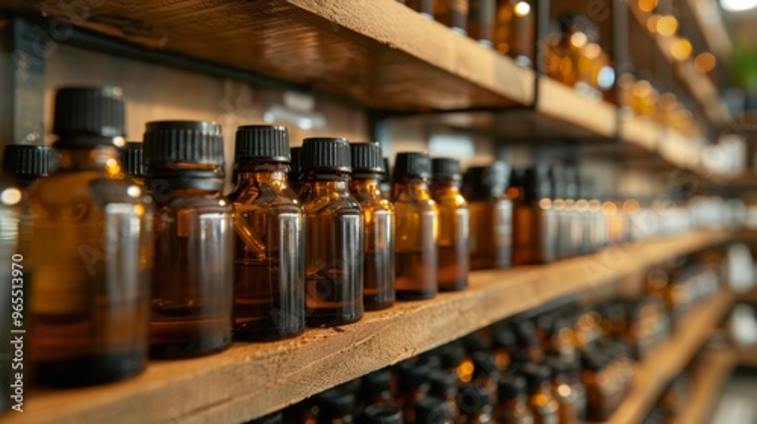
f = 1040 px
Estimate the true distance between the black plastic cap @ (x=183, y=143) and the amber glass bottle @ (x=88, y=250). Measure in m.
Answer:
About 0.058 m
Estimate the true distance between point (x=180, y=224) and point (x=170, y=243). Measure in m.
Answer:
About 0.007 m
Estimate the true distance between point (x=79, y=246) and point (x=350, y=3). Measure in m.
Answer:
About 0.179 m
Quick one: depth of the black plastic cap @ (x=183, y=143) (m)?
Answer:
About 0.364 m
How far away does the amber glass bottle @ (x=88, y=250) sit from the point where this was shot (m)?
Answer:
About 0.325 m
